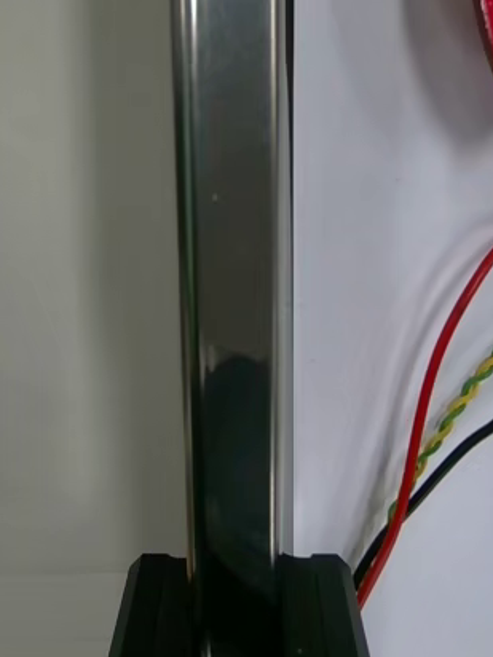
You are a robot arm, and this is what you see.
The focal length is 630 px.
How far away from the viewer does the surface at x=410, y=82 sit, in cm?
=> 12.7 centimetres
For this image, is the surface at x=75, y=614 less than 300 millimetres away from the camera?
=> yes
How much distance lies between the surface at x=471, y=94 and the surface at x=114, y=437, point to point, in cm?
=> 10.7 centimetres
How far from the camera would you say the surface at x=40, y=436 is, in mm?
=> 139 millimetres
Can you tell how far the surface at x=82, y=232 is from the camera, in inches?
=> 5.0 inches
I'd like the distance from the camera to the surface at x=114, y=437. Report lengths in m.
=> 0.142 metres
